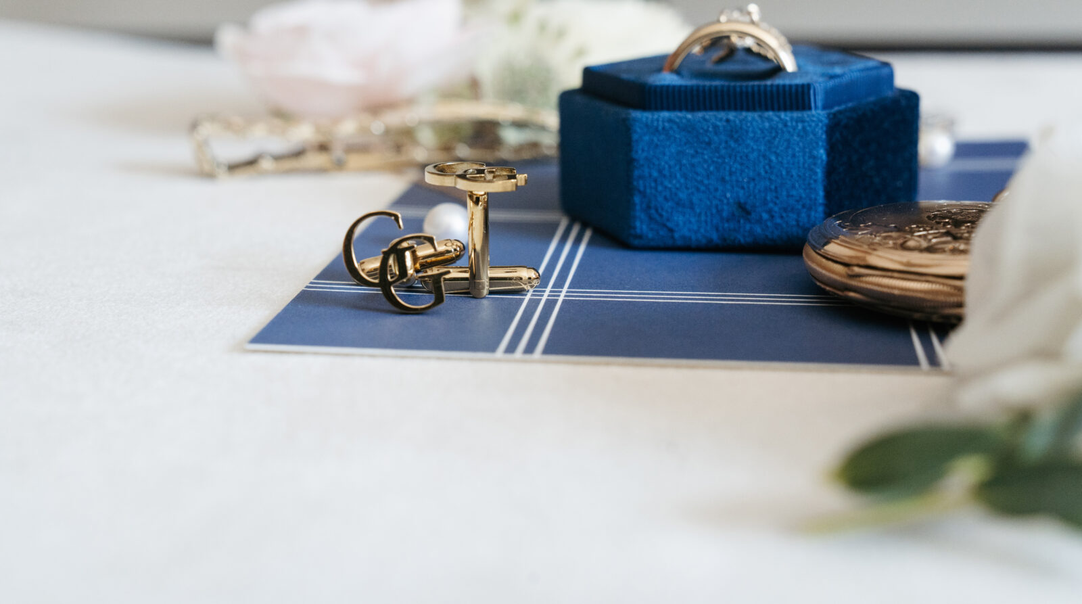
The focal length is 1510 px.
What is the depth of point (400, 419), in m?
0.196
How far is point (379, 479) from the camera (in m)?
0.184
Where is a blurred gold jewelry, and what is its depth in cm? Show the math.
Pixel: (378, 138)
Opposite edges: (196, 149), (556, 129)
Size in pixels = √((556 − 196)² + (149 − 129)²) = 361 px
Physical size ≈ 7.7 cm
Distance = focal length × physical size ÷ size in pixels = 1510 × 7.7 ÷ 361 = 32.2 cm
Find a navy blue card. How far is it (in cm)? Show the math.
Pixel: (621, 293)
Opposite edges: (248, 347), (1005, 180)
Size in pixels = √((1005 − 248)² + (347 − 180)²) = 775 px
Physical size ≈ 11.7 cm
Distance = focal length × physical size ÷ size in pixels = 1510 × 11.7 ÷ 775 = 22.8 cm
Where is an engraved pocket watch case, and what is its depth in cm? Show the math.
Pixel: (897, 256)
Opposite edges: (804, 260), (968, 256)
Size in pixels = √((968 − 804)² + (260 − 256)²) = 164 px
Physical size ≈ 2.4 cm
Distance = focal length × physical size ÷ size in pixels = 1510 × 2.4 ÷ 164 = 22.1 cm
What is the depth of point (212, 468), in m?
0.187
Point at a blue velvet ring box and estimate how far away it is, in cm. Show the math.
Pixel: (735, 149)
Opposite edges: (562, 162), (917, 133)
Size in pixels = √((917 − 562)² + (162 − 133)²) = 356 px
Physical size ≈ 6.0 cm
Distance = focal length × physical size ÷ size in pixels = 1510 × 6.0 ÷ 356 = 25.4 cm
